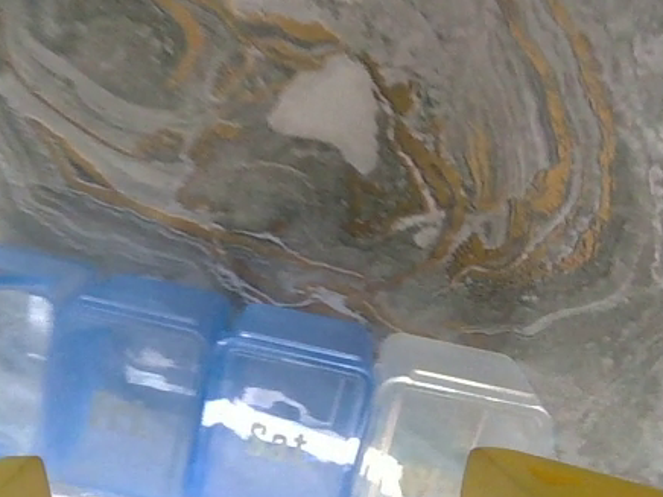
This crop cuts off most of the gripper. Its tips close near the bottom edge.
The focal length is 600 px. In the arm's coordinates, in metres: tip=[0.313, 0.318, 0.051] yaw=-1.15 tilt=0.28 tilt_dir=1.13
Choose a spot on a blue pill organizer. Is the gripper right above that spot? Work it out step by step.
Blue pill organizer: pixel (161, 398)
Spot straight below the gripper: (265, 450)
Error right in the image: about -0.018 m
Error up in the image: about 0.008 m
Image right, in the arm's axes = (cos(yaw), sin(yaw)) = (cos(-1.15), sin(-1.15)) = (0.408, -0.913)
Image up, in the arm's axes = (-sin(yaw), cos(yaw)) = (0.913, 0.408)
Move = error right * image right + error up * image up = -0.018 * (0.408, -0.913) + 0.008 * (0.913, 0.408) = (0.000, 0.020) m
New position = tip + move = (0.313, 0.318) + (0.000, 0.020) = (0.313, 0.338) m
Length of the move = sqrt(0.000^2 + 0.020^2) = 0.02000 m
Lined up (within 0.02 m)? 0.02000 >= 0.02, so no
